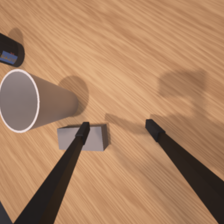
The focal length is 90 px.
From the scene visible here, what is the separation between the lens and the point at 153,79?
0.167 meters

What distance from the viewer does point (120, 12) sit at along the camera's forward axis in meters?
0.177

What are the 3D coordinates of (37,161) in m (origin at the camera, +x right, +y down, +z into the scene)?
(-0.215, 0.141, 0.262)

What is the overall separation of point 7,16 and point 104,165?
0.503 m

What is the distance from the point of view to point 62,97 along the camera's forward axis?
159 millimetres

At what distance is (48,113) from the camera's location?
13.5cm

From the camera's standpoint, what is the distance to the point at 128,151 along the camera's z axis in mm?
187

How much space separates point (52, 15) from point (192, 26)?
0.298 metres

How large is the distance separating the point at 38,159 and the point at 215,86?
420mm

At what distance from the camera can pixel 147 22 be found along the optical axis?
0.165 metres

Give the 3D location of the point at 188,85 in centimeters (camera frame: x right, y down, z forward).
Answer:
(12.4, -4.4, 15.4)

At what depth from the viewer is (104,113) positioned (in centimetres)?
19.7

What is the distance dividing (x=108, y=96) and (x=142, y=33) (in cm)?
12.7

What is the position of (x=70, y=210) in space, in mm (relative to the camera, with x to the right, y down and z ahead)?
(-108, 252, 237)

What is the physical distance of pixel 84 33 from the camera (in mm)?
200

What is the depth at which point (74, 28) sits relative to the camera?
8.13 inches

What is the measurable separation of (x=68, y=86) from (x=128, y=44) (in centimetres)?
15.9
